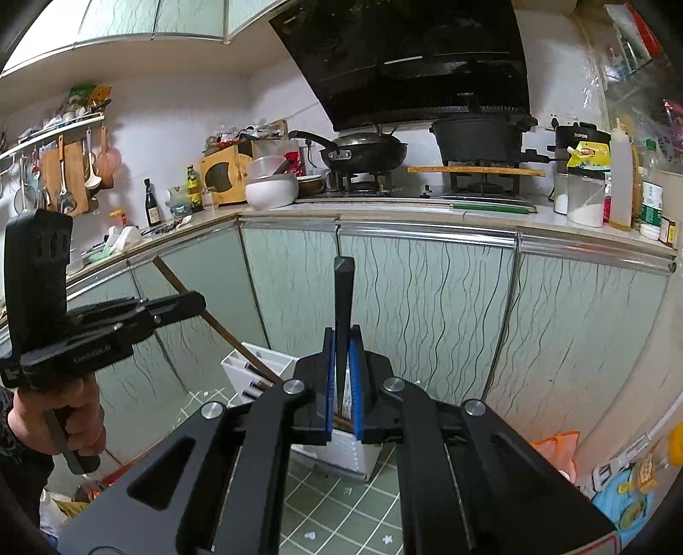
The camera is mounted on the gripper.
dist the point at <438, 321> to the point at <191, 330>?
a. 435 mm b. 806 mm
b

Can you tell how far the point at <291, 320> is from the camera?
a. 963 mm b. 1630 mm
a

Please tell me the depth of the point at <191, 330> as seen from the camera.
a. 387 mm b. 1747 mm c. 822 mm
c

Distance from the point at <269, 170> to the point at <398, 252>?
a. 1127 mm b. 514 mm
b

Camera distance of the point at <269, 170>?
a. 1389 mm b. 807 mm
b

